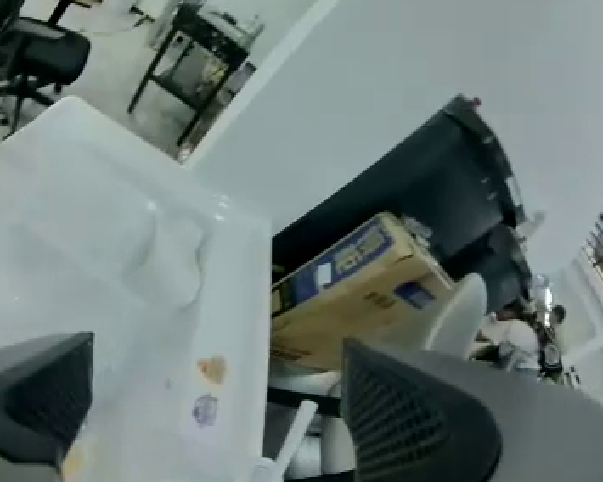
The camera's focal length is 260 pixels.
Question: What's the as-the-crow-flies distance from the spot at pixel (233, 445) to the spot at pixel (170, 140) (mm)?
Answer: 1690 millimetres

Question: What's the as-the-crow-flies distance from the spot at pixel (14, 182) to the spot at pixel (33, 155) (mm)?
Answer: 54 millimetres

Question: What's the as-the-crow-flies distance from the spot at pixel (272, 65) to the spot at pixel (354, 106) (mm)?
Answer: 146 millimetres

Question: I need the depth offset of the spot at pixel (247, 204) relative to the spot at pixel (354, 106), please. Use mm.
Answer: 126 millimetres

Question: What's the distance to the spot at pixel (14, 182) from the camera position (mm)?
Answer: 216 millimetres

Question: Need to know the nearer one: the spot at pixel (233, 445) or the spot at pixel (170, 140).
Answer: The spot at pixel (233, 445)

Question: What's the camera's distance to the spot at pixel (33, 155) (mm)?
Answer: 236 millimetres

Question: For this image, determine the depth of the spot at pixel (272, 65). Use mm.
Answer: 361 millimetres

